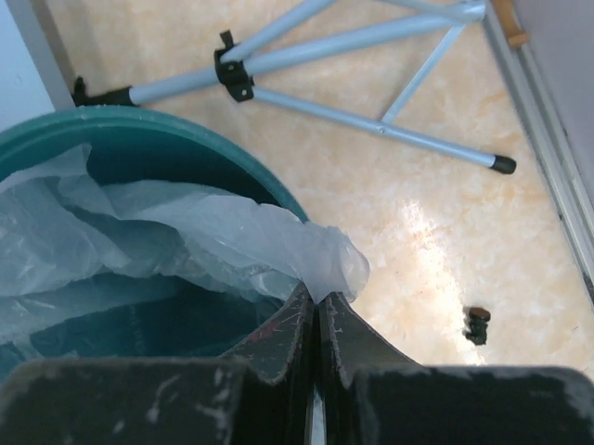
| farther from viewpoint the spot at pixel (200, 38) vs the spot at pixel (337, 350) | The spot at pixel (200, 38) |
| the spot at pixel (257, 183) z distance from camera | 21.2 cm |
| farthest of the spot at pixel (348, 312) and the spot at pixel (415, 52) | The spot at pixel (415, 52) |
| the spot at pixel (497, 19) camera range | 45.4 cm |
| camera range to the spot at pixel (119, 113) | 21.1 cm |
